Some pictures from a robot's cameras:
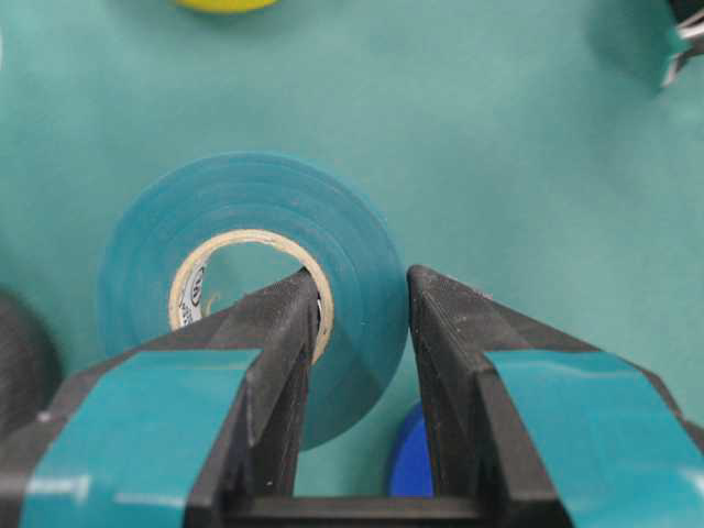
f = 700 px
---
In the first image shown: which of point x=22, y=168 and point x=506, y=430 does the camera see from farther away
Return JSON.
{"estimate": "point x=22, y=168"}
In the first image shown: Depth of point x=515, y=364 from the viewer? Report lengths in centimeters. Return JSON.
{"estimate_cm": 8.7}
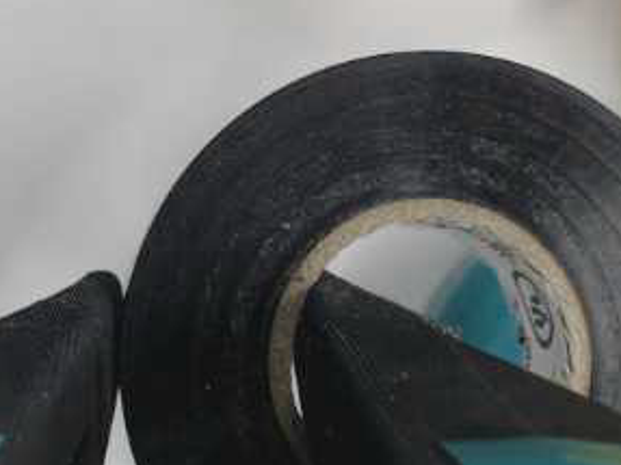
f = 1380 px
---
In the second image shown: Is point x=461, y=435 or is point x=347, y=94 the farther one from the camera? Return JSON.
{"estimate": "point x=347, y=94"}
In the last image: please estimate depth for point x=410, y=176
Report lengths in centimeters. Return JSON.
{"estimate_cm": 14.6}
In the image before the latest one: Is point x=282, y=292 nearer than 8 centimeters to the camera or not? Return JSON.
{"estimate": false}
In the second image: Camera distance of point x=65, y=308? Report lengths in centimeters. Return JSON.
{"estimate_cm": 14.3}
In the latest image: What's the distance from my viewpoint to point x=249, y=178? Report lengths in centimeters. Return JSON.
{"estimate_cm": 14.5}
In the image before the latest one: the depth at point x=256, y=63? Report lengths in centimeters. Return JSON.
{"estimate_cm": 23.1}
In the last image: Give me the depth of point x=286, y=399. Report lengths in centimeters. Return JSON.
{"estimate_cm": 14.4}
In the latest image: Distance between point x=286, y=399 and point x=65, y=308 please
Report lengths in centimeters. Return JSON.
{"estimate_cm": 2.5}
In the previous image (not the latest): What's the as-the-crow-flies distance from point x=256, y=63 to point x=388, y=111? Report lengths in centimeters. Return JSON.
{"estimate_cm": 4.6}
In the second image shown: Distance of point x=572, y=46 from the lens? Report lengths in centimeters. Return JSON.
{"estimate_cm": 22.8}
